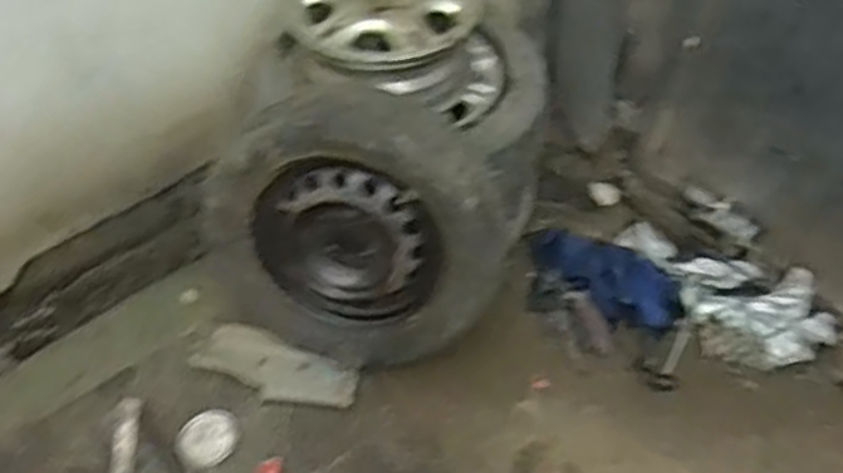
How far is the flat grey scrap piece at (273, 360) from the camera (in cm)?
169.1
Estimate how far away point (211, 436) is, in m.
1.608
